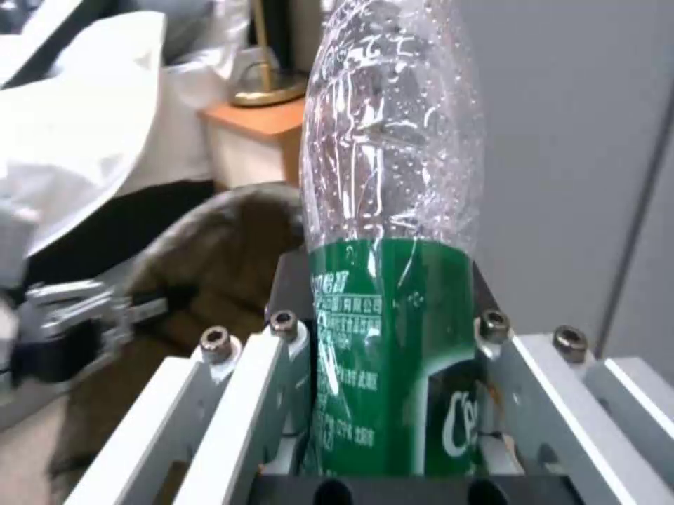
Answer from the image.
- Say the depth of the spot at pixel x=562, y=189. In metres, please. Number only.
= 0.612
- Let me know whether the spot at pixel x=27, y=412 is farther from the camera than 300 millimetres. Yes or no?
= Yes.
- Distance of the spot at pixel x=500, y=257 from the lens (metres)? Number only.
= 0.746
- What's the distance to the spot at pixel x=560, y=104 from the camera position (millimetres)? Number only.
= 575
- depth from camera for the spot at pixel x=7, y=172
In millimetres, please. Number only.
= 640
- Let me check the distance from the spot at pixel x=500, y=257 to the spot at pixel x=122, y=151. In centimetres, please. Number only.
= 84.8
